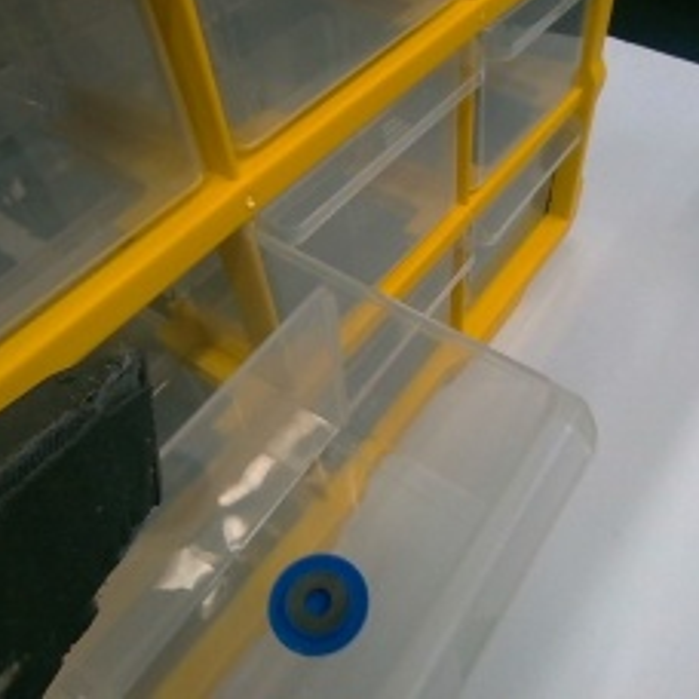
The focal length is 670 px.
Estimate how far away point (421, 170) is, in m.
0.264
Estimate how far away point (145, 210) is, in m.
0.159
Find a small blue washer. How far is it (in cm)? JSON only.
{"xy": [320, 590], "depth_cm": 19.4}
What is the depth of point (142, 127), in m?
0.150
